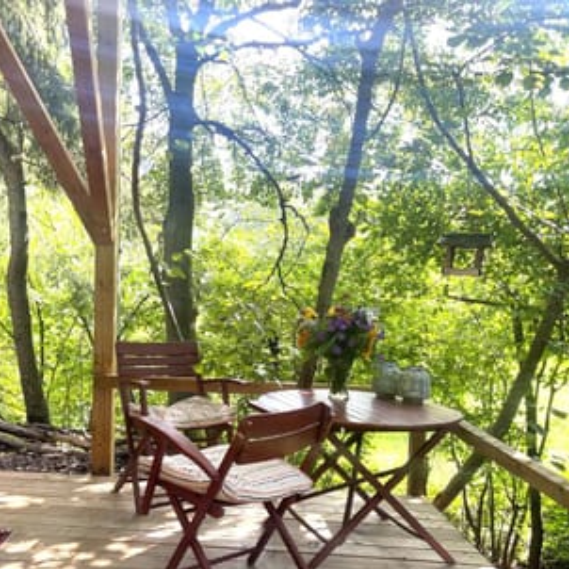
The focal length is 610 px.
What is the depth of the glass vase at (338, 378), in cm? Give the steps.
Endpoints: (341, 359), (336, 402)
Physical size ~ 21.9 cm
Size in the image = sqrt((341 - 336)**2 + (402 - 359)**2) = 43 px
Distance from the camera = focal length * physical size / size in the image = 610 * 21.9 / 43 = 310.7 cm
